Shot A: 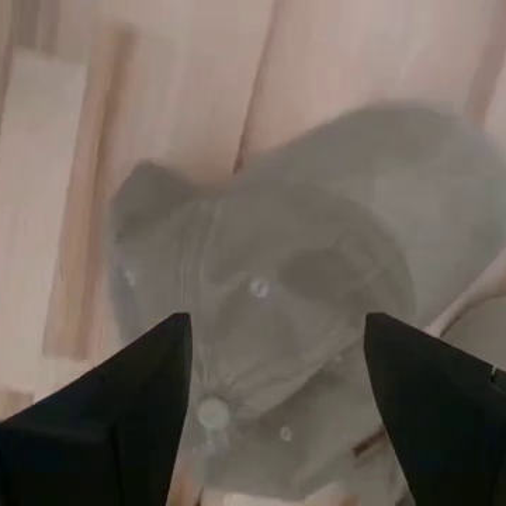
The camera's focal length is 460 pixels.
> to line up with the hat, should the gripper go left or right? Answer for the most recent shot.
right
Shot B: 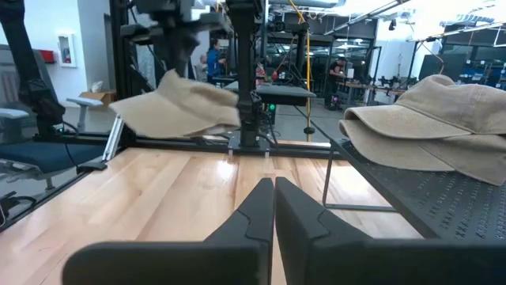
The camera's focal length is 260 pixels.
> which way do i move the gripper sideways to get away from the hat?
left
